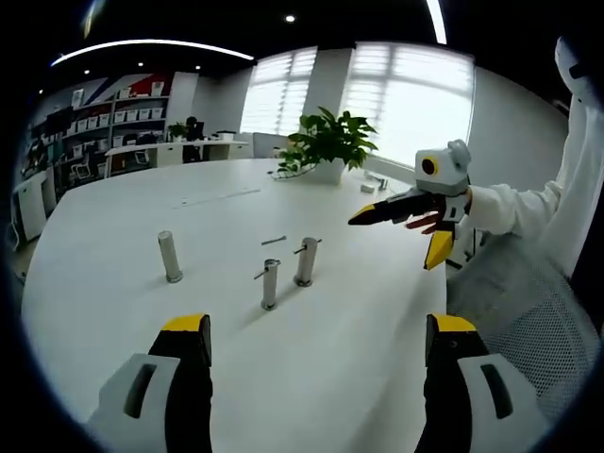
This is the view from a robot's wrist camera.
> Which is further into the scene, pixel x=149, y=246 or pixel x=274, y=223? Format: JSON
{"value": "pixel x=274, y=223"}
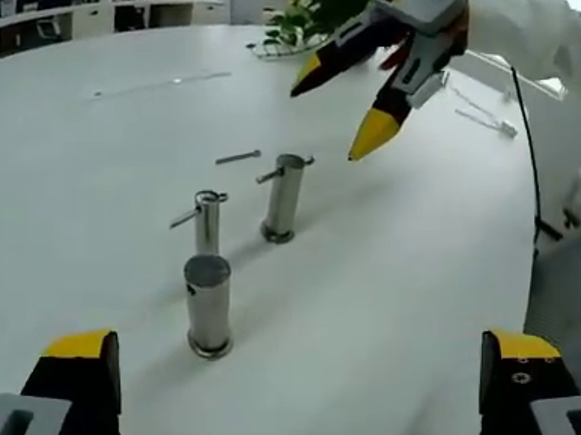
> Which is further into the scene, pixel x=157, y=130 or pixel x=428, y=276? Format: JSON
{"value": "pixel x=157, y=130"}
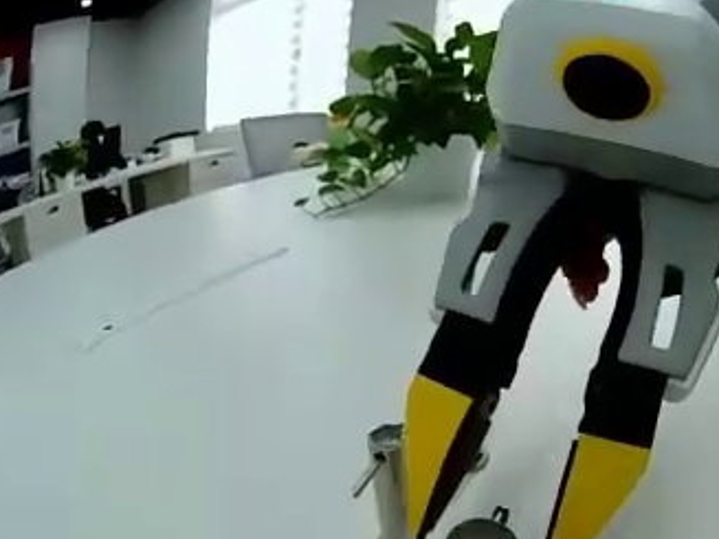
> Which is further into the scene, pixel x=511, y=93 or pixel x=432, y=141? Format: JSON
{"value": "pixel x=432, y=141"}
